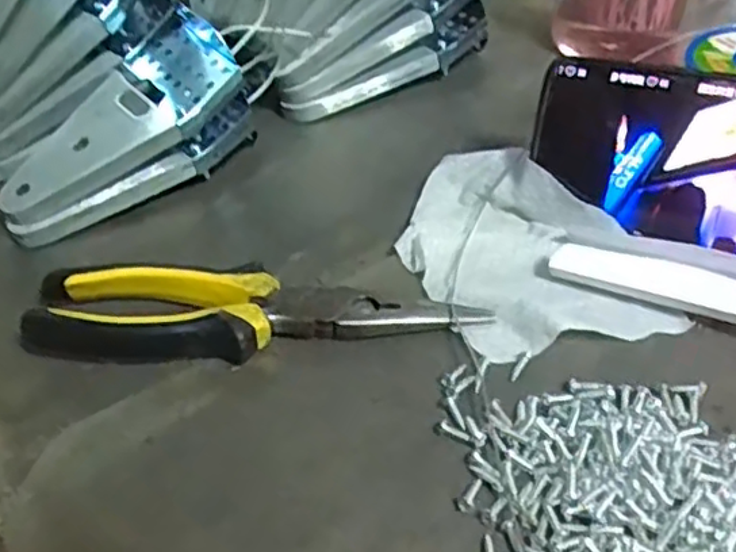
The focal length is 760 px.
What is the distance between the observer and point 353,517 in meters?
0.261

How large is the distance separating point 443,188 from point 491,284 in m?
0.075

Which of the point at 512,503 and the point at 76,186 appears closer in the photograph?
the point at 512,503

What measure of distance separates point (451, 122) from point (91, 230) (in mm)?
214

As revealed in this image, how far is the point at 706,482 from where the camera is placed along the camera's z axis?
0.844 feet

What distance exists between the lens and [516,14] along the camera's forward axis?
54.5cm

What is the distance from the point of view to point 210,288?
1.057 feet

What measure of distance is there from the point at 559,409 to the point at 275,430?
10.7cm

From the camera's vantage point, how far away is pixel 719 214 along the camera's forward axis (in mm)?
345

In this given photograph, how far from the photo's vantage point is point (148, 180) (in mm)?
385

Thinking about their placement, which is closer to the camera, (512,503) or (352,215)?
(512,503)

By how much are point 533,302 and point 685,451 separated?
0.086 meters

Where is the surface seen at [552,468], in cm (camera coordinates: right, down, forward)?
(6.5, 6.8, 27.1)

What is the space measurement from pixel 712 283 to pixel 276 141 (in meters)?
0.244

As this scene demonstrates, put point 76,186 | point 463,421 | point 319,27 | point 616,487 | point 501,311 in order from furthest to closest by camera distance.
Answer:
point 319,27 > point 76,186 > point 501,311 > point 463,421 > point 616,487

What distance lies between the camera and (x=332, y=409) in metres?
0.293

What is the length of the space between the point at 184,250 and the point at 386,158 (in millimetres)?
124

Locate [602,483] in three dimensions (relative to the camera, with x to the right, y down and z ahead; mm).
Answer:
(79, 70, 263)

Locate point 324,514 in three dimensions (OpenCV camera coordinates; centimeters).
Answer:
(-1.5, 8.2, 26.2)

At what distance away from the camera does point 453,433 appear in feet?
0.935

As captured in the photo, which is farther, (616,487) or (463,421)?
(463,421)

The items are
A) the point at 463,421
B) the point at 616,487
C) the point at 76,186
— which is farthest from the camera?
the point at 76,186

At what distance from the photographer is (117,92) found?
1.312 ft
